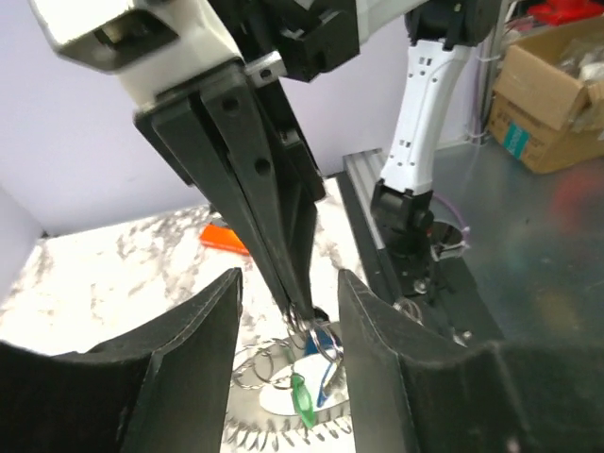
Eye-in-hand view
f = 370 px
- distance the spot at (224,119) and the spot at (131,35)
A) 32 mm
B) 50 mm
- B
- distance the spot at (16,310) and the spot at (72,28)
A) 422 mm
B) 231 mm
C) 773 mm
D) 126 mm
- C
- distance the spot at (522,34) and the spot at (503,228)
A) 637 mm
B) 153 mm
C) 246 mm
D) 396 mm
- D
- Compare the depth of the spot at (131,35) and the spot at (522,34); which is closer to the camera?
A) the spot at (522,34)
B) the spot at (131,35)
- B
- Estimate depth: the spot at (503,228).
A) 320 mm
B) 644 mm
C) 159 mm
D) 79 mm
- B
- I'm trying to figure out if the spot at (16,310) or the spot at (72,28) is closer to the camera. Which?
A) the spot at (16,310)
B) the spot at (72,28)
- B
